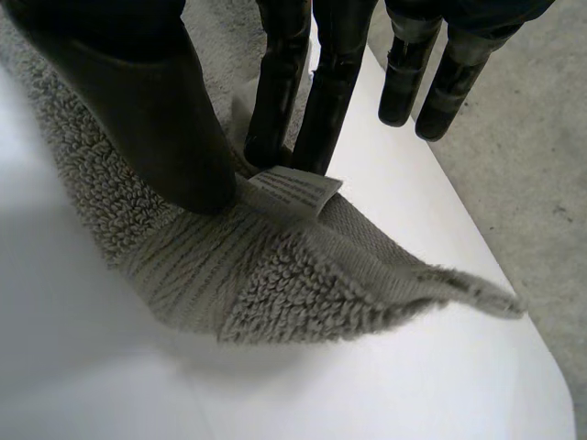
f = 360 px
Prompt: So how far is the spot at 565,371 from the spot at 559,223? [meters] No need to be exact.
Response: 0.22 m

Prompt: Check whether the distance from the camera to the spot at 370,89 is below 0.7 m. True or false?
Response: true

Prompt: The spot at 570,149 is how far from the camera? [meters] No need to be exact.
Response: 0.48 m

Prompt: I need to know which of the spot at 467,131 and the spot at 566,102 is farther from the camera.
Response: the spot at 467,131

